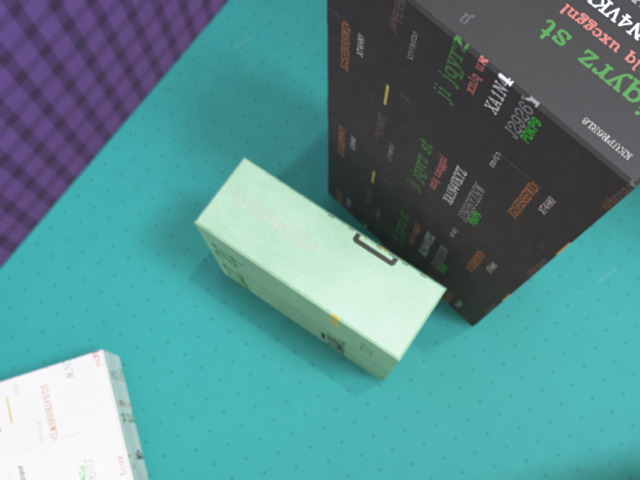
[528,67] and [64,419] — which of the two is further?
[64,419]

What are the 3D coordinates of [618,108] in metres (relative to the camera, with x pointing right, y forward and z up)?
(0.061, 0.149, 0.027)

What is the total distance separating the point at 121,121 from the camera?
3.164 feet

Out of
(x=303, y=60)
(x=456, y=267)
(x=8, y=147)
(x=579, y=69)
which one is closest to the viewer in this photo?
(x=579, y=69)

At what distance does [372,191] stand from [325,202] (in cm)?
5.4

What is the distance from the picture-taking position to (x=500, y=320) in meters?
0.310

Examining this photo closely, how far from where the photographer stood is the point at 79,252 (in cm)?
32.1

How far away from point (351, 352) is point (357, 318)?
5.3 cm

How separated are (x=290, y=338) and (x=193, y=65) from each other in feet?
0.454

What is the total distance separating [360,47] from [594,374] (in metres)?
0.186

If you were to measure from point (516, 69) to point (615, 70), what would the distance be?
2.0 cm

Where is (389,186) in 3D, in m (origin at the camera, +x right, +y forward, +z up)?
(0.024, 0.256, 0.019)

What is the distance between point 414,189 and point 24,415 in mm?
170

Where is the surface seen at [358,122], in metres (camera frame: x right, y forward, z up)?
(0.012, 0.233, 0.038)

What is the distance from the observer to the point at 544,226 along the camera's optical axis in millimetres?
188

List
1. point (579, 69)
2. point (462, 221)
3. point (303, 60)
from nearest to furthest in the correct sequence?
point (579, 69) → point (462, 221) → point (303, 60)

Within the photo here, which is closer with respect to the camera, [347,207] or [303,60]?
[347,207]

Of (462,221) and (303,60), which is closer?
(462,221)

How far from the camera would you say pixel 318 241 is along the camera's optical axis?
24.3cm

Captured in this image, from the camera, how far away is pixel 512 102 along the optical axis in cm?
15.6

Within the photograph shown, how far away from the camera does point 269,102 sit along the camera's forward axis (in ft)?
1.115

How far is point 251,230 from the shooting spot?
244mm

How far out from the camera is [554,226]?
0.601 ft
